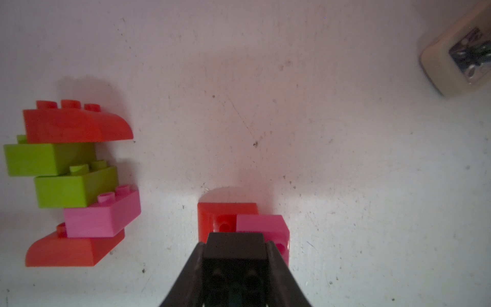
The off-center distance of the red brick at <225, 208> from the gripper centerline is 0.010 meters left.
In camera coordinates, the red brick at <225, 208> has a depth of 0.130 meters.
The black brick at <235, 255> sits 0.021 meters from the gripper's fingertips.
